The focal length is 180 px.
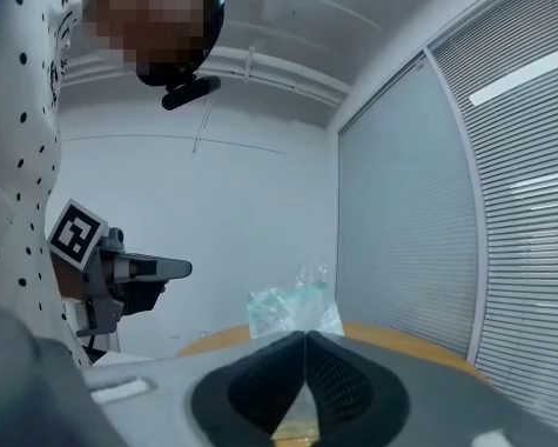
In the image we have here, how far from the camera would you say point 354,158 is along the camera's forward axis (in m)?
1.454

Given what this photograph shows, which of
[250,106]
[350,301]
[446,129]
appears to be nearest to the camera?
[446,129]

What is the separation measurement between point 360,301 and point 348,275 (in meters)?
0.240

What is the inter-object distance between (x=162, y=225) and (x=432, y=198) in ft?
6.518

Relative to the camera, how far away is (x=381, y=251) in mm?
1004

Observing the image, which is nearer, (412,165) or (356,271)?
(412,165)

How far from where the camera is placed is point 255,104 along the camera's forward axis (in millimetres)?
1971

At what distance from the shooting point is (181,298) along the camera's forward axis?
4.590ft

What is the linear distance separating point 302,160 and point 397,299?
164.2 cm

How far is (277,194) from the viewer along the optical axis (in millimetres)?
1781

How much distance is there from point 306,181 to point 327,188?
9.39 inches

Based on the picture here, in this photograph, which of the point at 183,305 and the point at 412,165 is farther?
the point at 183,305

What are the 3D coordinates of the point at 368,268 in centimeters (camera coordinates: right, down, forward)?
(60.9, 30.6, 109.0)

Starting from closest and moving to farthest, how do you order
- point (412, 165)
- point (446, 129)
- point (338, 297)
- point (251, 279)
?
point (446, 129) < point (412, 165) < point (338, 297) < point (251, 279)

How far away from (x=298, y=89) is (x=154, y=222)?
1.940 m

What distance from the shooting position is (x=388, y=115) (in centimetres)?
106.7

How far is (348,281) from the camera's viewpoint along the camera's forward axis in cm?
128.6

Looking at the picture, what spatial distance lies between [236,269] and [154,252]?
0.759m

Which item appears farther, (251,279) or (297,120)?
(297,120)

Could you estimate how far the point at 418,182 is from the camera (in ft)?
2.578

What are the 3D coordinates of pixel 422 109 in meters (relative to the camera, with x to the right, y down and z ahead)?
(0.817, -0.712, 0.770)

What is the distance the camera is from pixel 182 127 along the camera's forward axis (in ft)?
5.667

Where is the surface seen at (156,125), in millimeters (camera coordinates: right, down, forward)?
(-1337, -1071, 1674)
